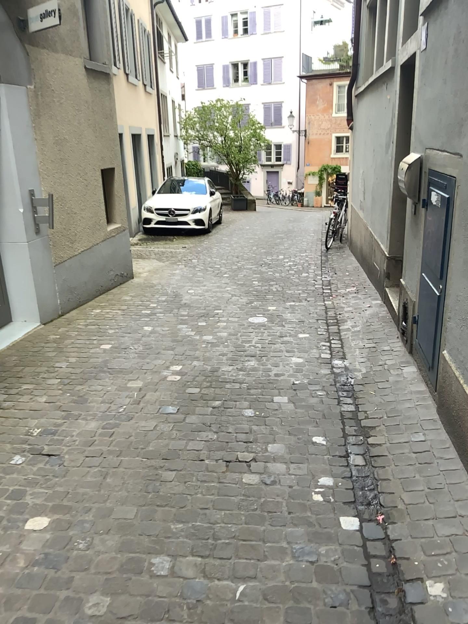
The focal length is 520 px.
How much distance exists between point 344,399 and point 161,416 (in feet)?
3.89

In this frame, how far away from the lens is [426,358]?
3314 millimetres

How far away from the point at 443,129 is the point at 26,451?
295 centimetres

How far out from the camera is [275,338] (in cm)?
455

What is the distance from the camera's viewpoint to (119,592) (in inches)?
73.0

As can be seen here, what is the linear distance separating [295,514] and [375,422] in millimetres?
961

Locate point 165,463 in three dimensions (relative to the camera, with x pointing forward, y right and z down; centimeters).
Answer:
(267, -35, 82)

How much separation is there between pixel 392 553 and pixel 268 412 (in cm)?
131

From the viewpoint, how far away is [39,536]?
2.14 metres

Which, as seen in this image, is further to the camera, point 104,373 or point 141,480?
point 104,373

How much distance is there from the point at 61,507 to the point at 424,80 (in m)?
3.18

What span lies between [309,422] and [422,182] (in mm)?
1708

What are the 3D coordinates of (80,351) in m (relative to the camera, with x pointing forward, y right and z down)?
(4.28, -1.27, 0.38)

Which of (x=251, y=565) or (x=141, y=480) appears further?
(x=141, y=480)

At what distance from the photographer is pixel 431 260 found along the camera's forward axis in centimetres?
319

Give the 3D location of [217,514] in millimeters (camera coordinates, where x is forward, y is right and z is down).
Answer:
(2271, -71, 922)

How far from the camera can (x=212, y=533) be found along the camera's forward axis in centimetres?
215

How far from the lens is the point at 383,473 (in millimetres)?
2521

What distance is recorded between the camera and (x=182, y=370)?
3877mm

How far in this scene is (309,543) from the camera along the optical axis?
2090 mm

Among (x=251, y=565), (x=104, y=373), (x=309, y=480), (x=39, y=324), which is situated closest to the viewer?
(x=251, y=565)

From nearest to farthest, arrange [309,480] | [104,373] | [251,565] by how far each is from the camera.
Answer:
[251,565] → [309,480] → [104,373]

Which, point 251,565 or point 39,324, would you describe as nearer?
point 251,565
